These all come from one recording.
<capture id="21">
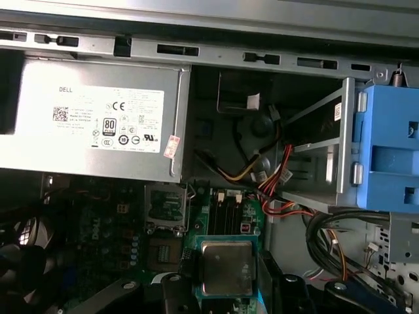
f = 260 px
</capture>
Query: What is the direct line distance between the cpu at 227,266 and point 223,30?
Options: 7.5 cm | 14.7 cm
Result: 14.7 cm
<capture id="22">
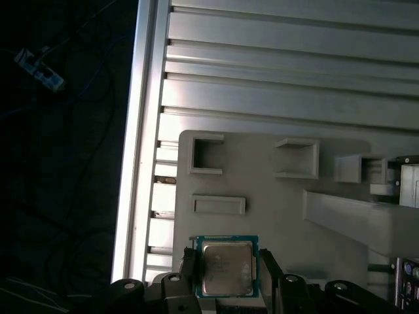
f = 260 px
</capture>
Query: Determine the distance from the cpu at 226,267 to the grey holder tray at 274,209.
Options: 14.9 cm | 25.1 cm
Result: 14.9 cm
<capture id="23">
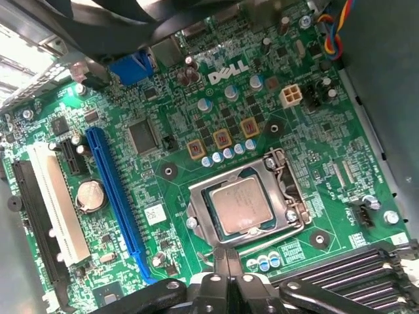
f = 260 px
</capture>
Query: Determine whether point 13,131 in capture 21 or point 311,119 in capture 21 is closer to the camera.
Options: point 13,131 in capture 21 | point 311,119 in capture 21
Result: point 13,131 in capture 21
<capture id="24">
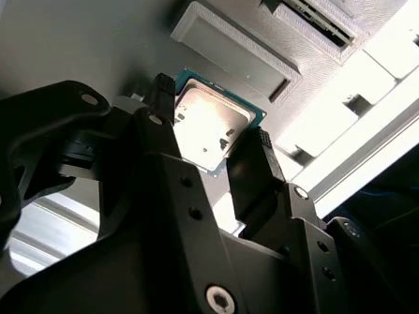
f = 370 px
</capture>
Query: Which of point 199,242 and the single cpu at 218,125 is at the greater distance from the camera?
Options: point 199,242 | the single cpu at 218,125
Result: the single cpu at 218,125
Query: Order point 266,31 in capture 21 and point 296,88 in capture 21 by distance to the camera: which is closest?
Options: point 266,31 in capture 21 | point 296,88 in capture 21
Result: point 266,31 in capture 21
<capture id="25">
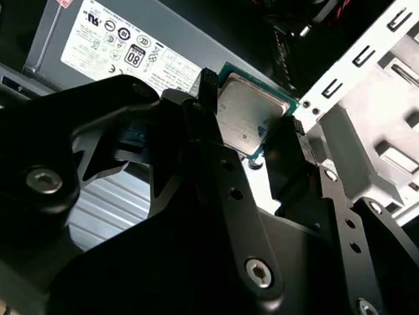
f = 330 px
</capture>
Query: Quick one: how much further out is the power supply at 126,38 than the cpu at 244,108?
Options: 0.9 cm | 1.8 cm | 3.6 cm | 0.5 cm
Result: 3.6 cm
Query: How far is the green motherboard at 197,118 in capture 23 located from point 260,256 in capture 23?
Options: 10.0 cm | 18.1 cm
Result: 10.0 cm
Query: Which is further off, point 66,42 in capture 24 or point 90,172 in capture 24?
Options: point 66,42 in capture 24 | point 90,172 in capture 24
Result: point 66,42 in capture 24
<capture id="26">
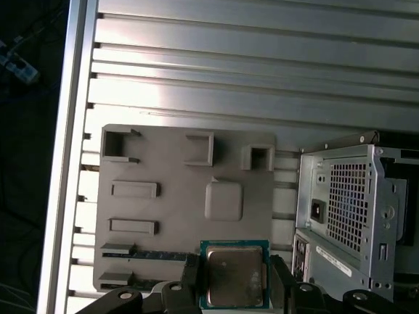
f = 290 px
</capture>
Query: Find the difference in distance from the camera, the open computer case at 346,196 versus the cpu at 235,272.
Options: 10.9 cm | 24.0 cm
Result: 10.9 cm
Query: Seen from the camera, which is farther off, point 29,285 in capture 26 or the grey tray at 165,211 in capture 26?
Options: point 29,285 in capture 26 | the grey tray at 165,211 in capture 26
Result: point 29,285 in capture 26
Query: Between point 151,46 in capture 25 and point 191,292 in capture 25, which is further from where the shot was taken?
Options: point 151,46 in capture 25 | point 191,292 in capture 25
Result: point 151,46 in capture 25
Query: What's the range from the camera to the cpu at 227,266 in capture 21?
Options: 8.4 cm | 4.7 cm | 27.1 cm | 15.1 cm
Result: 15.1 cm
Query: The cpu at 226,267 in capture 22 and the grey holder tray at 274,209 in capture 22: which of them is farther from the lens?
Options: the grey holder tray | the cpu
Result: the grey holder tray
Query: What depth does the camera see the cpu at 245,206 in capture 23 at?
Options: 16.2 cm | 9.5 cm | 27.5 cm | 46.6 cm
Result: 16.2 cm
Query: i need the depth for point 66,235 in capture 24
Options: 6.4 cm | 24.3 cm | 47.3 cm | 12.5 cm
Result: 24.3 cm
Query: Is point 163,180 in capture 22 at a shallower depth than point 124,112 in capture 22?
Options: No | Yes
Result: Yes
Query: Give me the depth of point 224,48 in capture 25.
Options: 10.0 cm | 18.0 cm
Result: 18.0 cm
